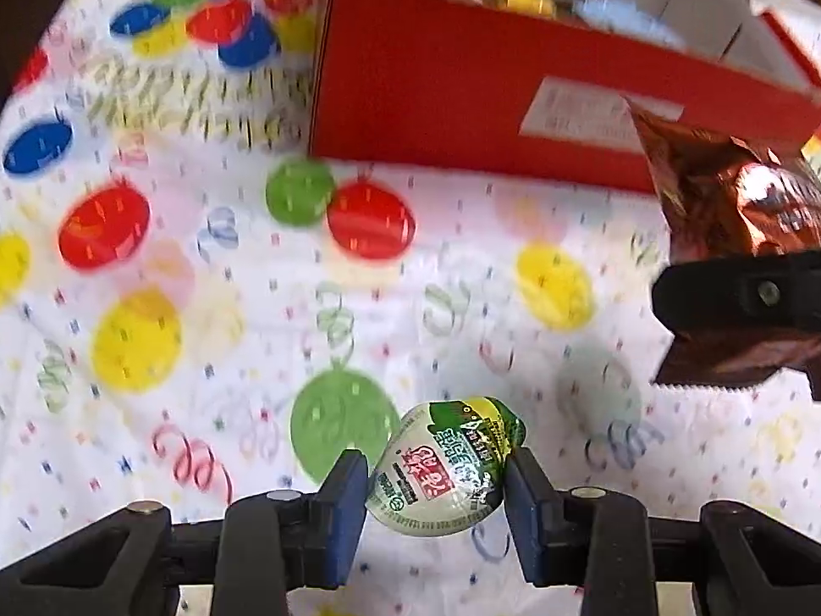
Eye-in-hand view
the small green-and-white jelly cup located at <447, 470> real width (m): 0.029
the balloon-print worktop located at <189, 343> distance to camera (m): 0.244
depth at the small green-and-white jelly cup located at <447, 470> (m): 0.149
